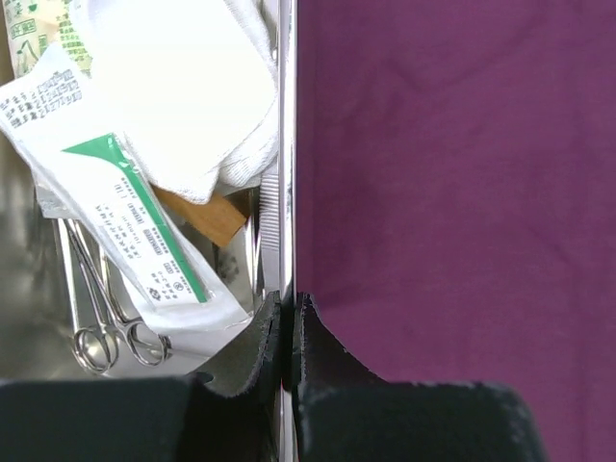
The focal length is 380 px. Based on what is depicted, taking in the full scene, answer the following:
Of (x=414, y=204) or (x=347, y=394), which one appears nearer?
(x=347, y=394)

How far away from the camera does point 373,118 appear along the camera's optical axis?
0.24 m

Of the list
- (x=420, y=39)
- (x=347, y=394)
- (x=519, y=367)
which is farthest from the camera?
(x=519, y=367)

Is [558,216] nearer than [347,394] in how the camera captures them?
No

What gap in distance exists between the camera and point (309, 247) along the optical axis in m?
0.26

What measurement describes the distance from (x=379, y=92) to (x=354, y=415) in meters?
0.23

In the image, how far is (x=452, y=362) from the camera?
0.831 ft

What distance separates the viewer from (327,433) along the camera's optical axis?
30 mm

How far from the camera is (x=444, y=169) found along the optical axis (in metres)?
0.24

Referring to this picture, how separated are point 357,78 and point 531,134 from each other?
0.11 meters

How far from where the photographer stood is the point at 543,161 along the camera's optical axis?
226mm

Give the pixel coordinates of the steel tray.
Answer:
(24, 298)

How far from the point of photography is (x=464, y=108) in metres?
0.23

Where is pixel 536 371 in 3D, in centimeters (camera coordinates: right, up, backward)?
(14.7, -9.0, -24.5)

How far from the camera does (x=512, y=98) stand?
223 millimetres

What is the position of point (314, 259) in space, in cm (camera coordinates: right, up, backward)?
(0.0, -1.7, -25.8)

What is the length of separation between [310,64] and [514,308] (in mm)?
205

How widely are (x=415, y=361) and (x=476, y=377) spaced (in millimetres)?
42
